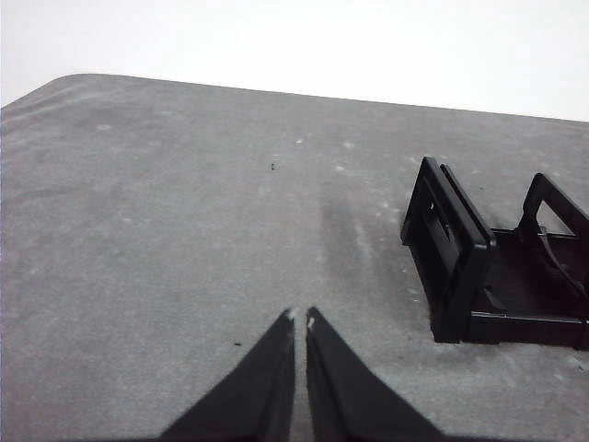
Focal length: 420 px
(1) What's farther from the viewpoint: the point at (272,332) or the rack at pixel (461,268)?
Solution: rack at pixel (461,268)
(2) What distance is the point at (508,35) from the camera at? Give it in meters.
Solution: 0.642
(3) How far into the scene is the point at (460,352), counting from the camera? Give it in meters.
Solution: 0.269
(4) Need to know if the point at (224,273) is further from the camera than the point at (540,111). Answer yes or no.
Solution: No.
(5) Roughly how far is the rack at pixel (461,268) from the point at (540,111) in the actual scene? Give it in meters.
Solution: 0.590
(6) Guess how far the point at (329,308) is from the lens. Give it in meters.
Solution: 0.291
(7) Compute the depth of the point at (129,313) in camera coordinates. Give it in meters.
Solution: 0.269
